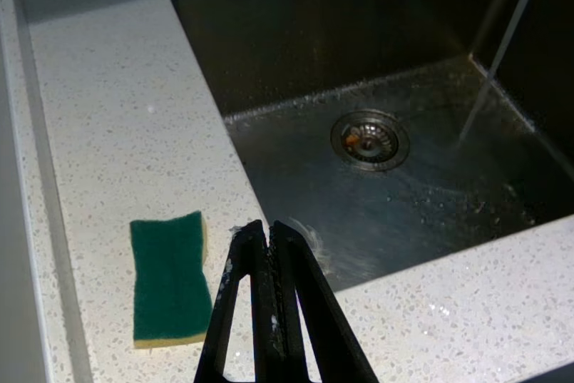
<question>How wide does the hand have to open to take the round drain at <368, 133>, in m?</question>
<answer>0.119</answer>
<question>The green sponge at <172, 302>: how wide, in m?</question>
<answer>0.052</answer>
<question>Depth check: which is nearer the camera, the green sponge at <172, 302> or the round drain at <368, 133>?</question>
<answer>green sponge</answer>
